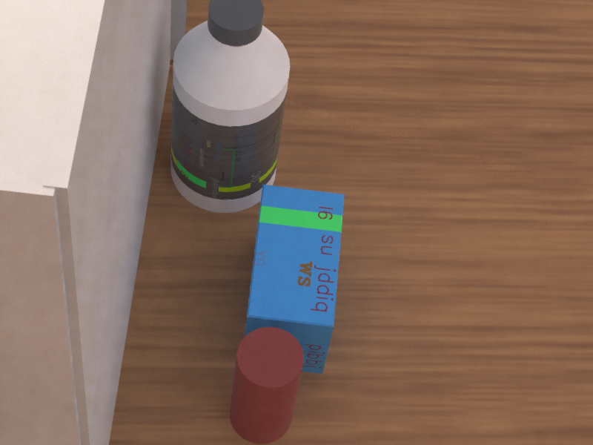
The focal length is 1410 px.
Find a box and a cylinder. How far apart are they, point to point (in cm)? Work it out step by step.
Box: at (297, 268), depth ≈ 78.6 cm
Cylinder: at (265, 384), depth ≈ 73.1 cm
Difference in the image plane ≈ 6.1 cm
Depth difference = 78.6 - 73.1 = 5.5 cm
Straight-line distance = √(difference in the image plane² + depth difference²) = √(6.1² + 5.5²) = 8.2 cm
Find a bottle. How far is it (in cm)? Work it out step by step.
Location: (227, 107)
Edges: (172, 104), (284, 107)
Size in pixels = √((284 - 172)² + (107 - 104)²) = 112 px
Physical size ≈ 6.5 cm
Depth = focal length × physical size / size in pixels = 1410 × 6.5 / 112 = 81.8 cm
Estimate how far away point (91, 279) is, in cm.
59.7
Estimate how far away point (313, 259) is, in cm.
79.0
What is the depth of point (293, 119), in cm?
91.5
